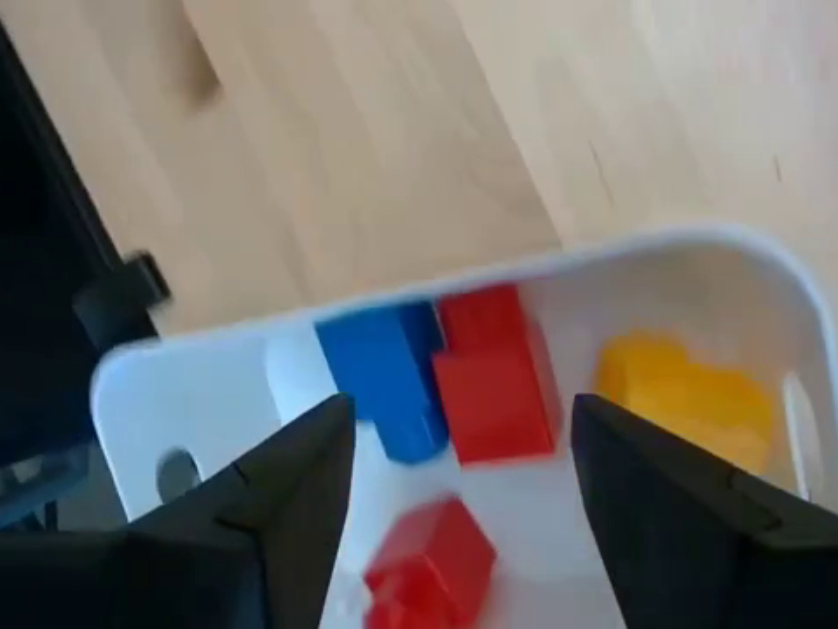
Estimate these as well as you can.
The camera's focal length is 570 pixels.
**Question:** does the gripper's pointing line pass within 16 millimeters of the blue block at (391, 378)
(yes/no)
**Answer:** No

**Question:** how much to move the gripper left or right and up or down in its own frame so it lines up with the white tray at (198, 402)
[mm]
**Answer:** Left by 90 millimeters, then down by 47 millimeters

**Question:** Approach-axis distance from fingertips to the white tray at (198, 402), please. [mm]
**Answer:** 90 millimeters

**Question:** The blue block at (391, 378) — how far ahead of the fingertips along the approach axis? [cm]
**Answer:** 7.3 centimeters

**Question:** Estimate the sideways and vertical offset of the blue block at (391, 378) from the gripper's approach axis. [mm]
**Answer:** Left by 17 millimeters, then down by 29 millimeters

